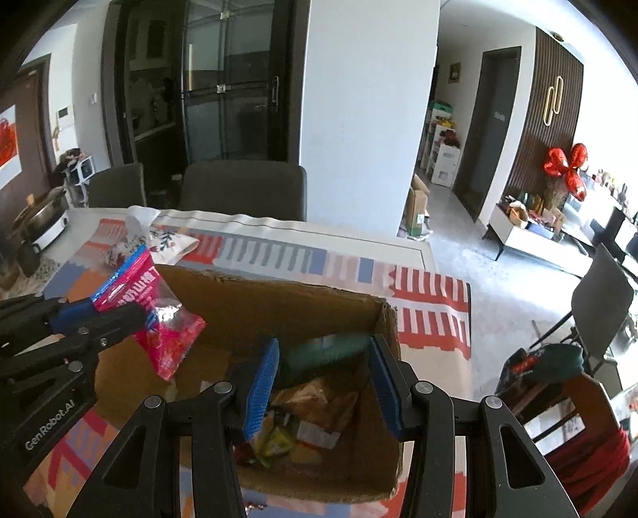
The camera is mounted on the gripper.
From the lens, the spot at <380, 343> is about 4.1in away.
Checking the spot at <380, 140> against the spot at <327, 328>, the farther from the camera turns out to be the spot at <380, 140>.
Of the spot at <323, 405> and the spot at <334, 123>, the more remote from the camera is the spot at <334, 123>.
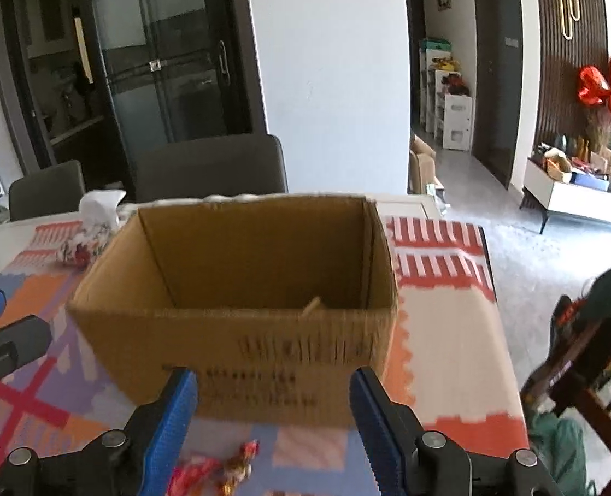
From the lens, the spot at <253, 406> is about 9.7in away.
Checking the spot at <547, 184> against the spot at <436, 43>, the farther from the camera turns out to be the spot at <436, 43>.
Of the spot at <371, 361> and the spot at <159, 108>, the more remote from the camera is the spot at <159, 108>.
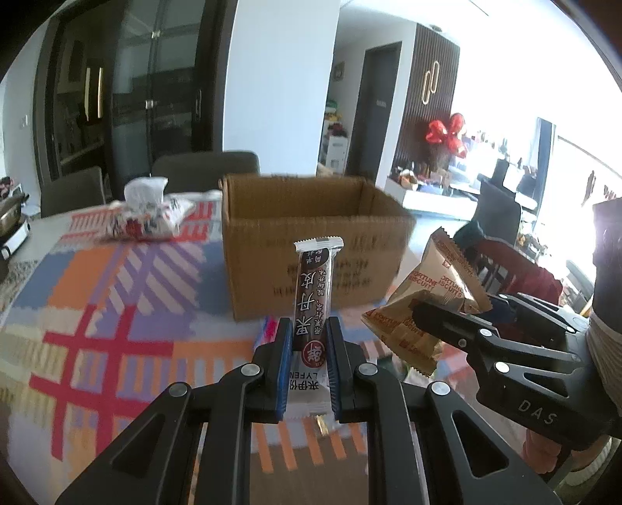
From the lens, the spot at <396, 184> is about 88.1in away.
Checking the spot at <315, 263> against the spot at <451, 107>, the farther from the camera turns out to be the spot at <451, 107>.
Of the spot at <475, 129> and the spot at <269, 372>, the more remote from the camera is the spot at <475, 129>.
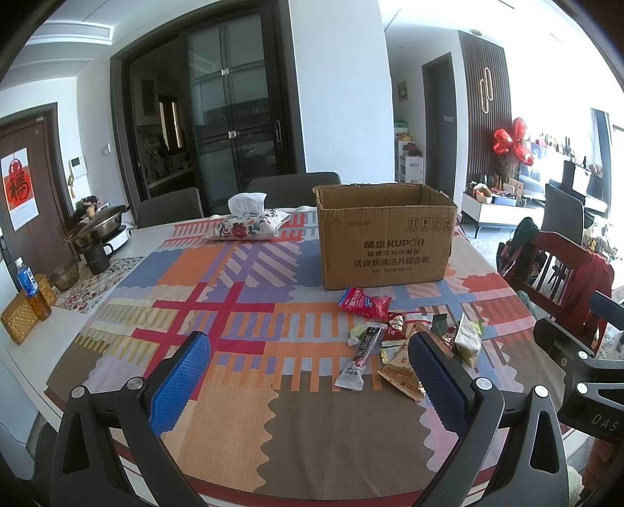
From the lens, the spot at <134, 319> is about 15.0in away.
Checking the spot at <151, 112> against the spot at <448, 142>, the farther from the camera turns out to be the spot at <448, 142>.
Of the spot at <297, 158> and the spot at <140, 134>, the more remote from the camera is the spot at <140, 134>.
